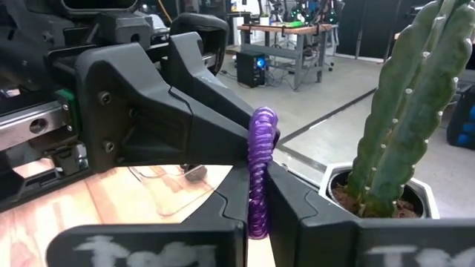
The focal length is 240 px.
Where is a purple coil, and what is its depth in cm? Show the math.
Pixel: (263, 126)
Opposite edges: (253, 238), (264, 108)
Size in the image = sqrt((264 - 253)**2 + (238 - 108)**2) = 130 px
Physical size ~ 5.3 cm
Distance = focal length * physical size / size in the image = 240 * 5.3 / 130 = 9.8 cm
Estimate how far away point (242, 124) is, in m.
0.121
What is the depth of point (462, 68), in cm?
20.9
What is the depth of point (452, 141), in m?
2.219
